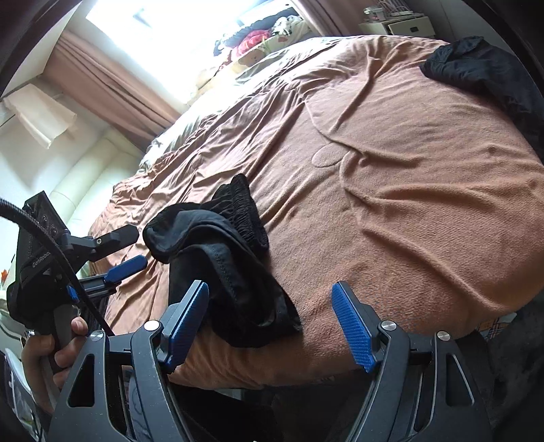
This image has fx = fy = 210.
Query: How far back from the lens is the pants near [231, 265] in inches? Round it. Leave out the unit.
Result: 8
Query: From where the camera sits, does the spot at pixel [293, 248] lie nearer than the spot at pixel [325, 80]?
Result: yes
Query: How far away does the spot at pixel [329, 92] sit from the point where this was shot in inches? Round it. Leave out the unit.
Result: 17
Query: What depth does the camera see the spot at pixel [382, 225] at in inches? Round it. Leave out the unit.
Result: 8
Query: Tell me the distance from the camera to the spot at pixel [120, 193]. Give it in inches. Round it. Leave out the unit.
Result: 42
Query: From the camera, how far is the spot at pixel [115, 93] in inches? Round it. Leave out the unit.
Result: 43
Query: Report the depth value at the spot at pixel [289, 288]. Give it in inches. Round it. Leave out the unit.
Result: 9
